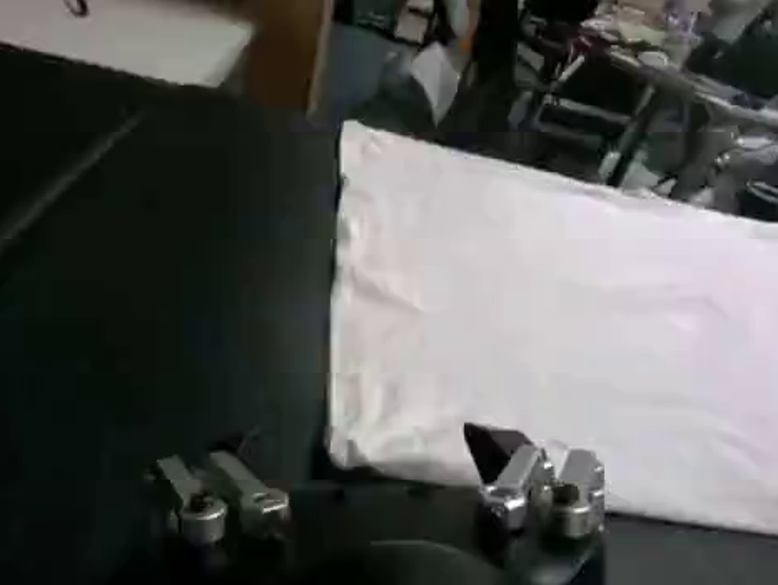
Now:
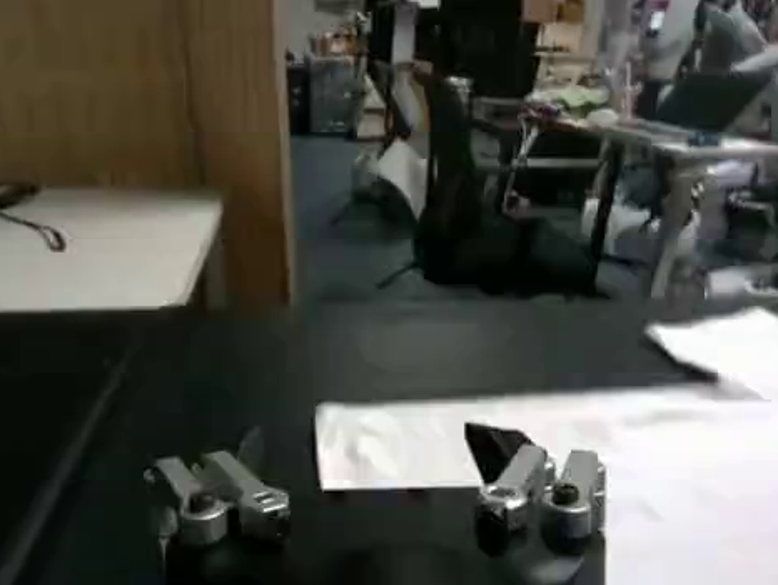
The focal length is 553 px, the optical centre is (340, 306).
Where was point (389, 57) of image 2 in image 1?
out of view
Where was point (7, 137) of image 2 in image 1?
out of view
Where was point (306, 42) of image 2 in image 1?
out of view
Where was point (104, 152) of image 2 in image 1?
out of view
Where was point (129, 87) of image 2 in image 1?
out of view
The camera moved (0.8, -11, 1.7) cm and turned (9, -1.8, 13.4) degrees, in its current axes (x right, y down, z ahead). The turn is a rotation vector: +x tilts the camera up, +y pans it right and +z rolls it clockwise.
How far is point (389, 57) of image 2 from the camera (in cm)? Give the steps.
Same point in image 1: out of view, so can't triangulate
Depth by eye ≈ 314.1 cm
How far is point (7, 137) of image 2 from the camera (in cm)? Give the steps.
Same point in image 1: out of view, so can't triangulate
Depth by eye ≈ 125.2 cm
